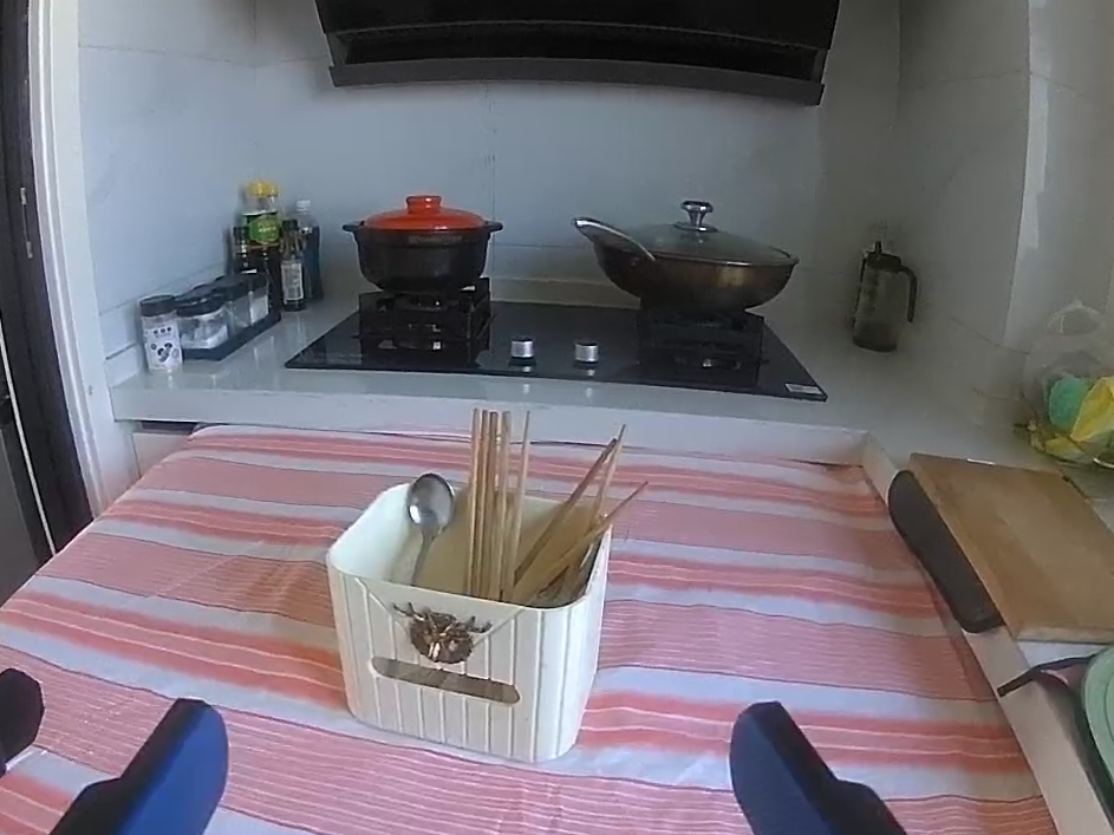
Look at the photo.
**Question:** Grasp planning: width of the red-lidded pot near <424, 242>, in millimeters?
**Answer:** 206 mm

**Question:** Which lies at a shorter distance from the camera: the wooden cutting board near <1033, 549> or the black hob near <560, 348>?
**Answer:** the wooden cutting board

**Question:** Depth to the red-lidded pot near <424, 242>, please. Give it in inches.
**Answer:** 40.5 in

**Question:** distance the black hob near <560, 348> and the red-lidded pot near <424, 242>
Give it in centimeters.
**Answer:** 25.7 cm

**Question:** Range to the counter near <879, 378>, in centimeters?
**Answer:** 99.4 cm

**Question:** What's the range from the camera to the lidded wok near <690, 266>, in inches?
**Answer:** 36.1 in

